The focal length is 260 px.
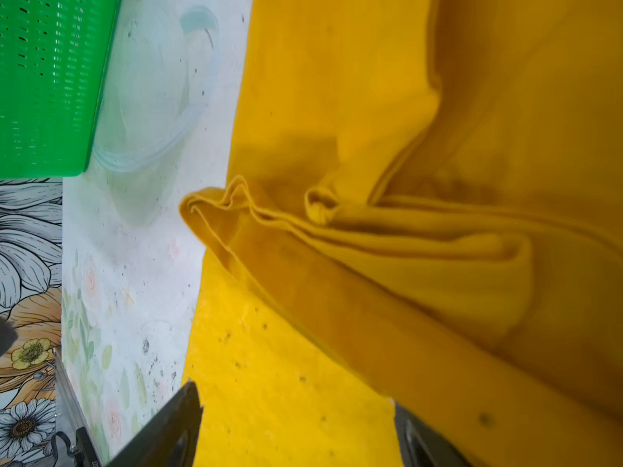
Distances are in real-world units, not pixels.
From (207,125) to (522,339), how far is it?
19.4 centimetres

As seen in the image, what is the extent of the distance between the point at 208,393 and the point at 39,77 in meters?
0.325

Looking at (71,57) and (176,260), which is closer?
(176,260)

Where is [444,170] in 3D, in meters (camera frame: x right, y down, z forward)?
(0.039, -0.017, 0.080)

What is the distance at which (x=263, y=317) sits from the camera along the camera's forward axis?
12.5 centimetres

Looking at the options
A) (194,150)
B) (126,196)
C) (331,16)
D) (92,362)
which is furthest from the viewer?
(92,362)

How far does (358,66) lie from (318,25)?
0.032 m

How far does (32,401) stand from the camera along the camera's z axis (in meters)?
0.508

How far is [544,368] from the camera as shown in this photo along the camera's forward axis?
6.7 cm

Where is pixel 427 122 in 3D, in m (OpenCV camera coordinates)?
(0.030, -0.027, 0.072)

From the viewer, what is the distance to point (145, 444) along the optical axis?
2.40 inches

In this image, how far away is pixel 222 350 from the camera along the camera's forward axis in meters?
0.141

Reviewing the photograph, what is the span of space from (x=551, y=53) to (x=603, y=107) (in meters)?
0.017

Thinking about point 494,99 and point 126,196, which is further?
point 126,196

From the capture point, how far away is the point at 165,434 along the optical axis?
0.064 metres

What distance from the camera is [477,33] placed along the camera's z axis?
0.253 ft

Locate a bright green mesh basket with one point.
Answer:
[32,81]

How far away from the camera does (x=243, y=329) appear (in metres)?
0.132
